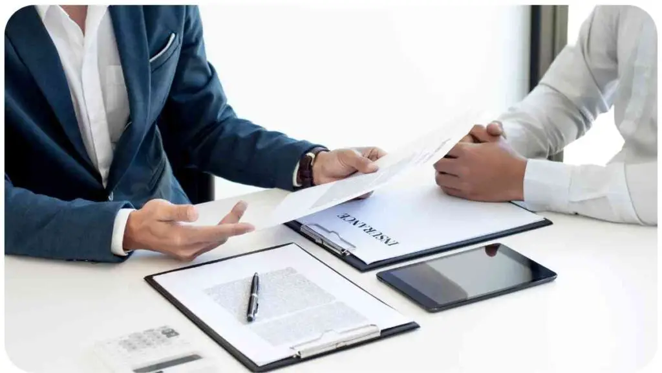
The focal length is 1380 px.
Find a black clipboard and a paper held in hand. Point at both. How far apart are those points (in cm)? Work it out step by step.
Black clipboard: at (238, 351), depth ≈ 147.2 cm
Paper held in hand: at (342, 188), depth ≈ 181.9 cm
Offset across the image ≈ 20.9 cm
Depth offset = 181.9 − 147.2 = 34.7 cm
Distance = √(offset across the image² + depth offset²) = √(20.9² + 34.7²) = 40.5 cm
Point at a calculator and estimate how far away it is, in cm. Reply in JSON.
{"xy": [153, 353], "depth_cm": 145.9}
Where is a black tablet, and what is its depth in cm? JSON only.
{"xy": [467, 276], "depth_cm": 165.5}
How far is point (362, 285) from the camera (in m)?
1.64
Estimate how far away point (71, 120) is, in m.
1.90
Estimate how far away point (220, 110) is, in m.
2.14
